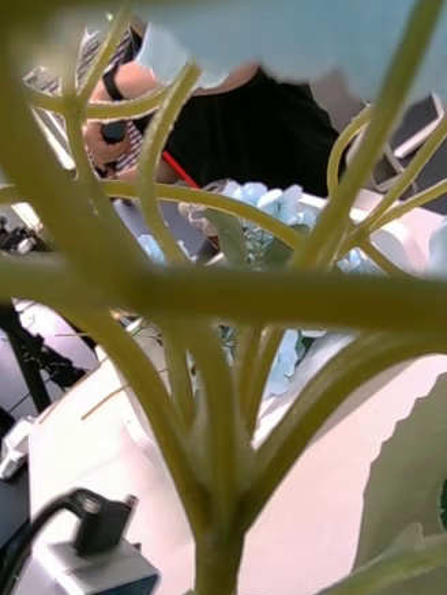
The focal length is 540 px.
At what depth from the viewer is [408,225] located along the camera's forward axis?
79.6 cm

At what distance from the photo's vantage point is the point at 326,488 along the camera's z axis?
527 mm

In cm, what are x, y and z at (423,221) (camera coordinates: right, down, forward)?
(28.3, -10.7, 78.7)

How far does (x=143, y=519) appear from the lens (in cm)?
62.2

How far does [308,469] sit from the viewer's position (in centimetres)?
55.6

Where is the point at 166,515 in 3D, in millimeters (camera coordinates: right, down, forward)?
(-67, 258, 610)

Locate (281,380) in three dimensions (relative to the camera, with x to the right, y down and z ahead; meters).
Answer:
(0.070, 0.101, 0.645)

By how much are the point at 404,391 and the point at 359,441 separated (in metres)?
0.074

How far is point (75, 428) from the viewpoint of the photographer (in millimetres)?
858

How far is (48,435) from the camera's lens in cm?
89.1

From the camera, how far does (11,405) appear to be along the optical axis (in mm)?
2709

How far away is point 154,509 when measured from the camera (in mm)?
625

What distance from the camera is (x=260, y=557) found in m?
0.503
